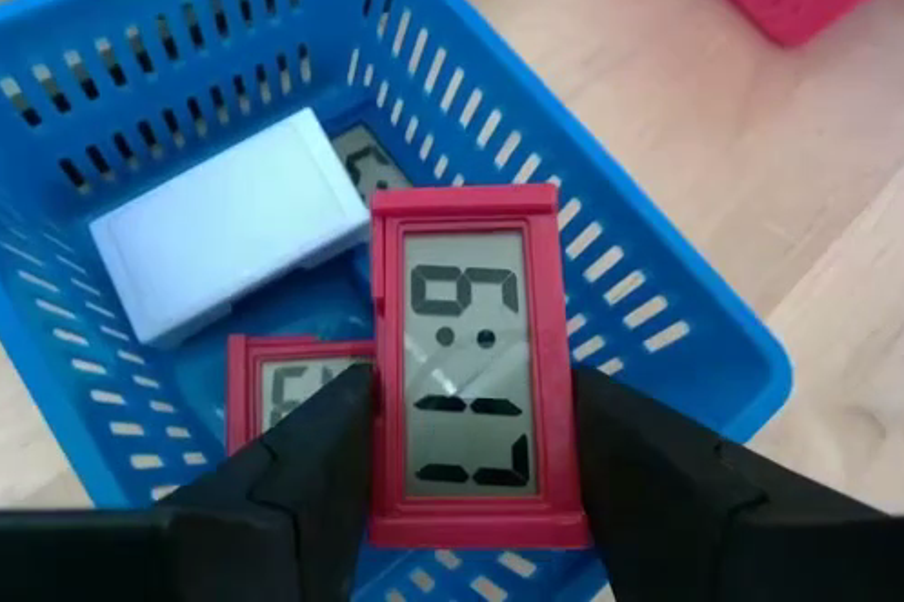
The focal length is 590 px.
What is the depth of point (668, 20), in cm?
21.7
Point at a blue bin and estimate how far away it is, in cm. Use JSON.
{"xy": [68, 95], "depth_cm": 12.8}
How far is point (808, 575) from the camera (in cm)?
4.8
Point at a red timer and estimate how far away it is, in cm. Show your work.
Position in the image: (475, 471)
Endpoints: (479, 188), (479, 546)
Apparent span = 546 - 188 = 358 px
True span: about 5.8 cm
Distance = focal length * true span / apparent span = 590 * 5.8 / 358 = 9.6 cm
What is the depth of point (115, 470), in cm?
8.9
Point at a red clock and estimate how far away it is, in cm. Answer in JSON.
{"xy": [282, 366], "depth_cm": 12.9}
